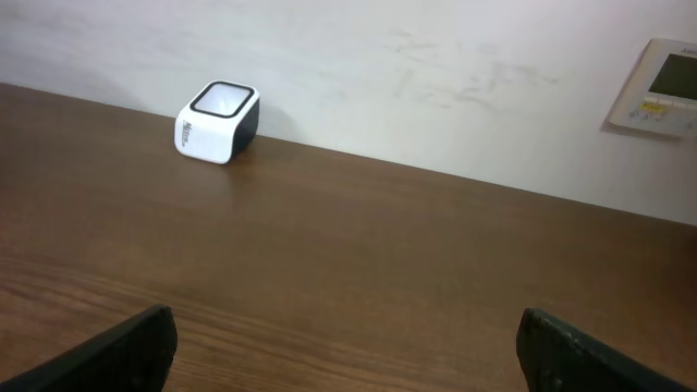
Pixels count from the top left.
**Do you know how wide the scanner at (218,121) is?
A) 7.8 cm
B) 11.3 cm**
B) 11.3 cm

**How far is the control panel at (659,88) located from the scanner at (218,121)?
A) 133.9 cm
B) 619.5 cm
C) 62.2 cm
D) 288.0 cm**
C) 62.2 cm

